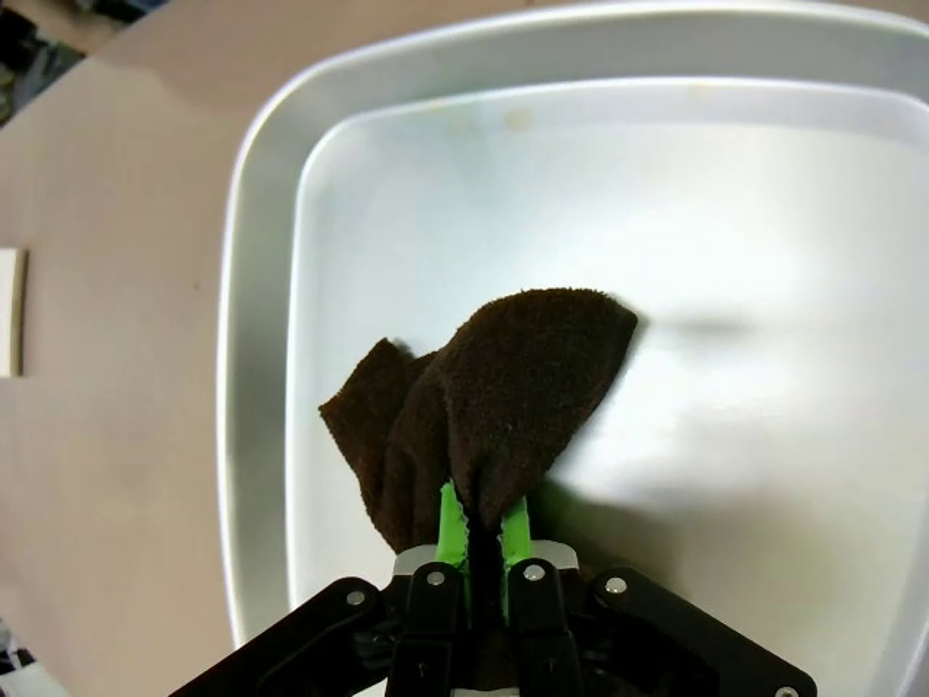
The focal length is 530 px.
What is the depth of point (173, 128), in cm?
25.1
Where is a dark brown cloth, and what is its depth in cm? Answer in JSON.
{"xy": [482, 413], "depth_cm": 13.7}
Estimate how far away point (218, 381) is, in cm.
19.3
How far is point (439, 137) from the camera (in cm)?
18.6
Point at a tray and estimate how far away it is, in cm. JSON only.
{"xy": [714, 166], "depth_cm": 15.1}
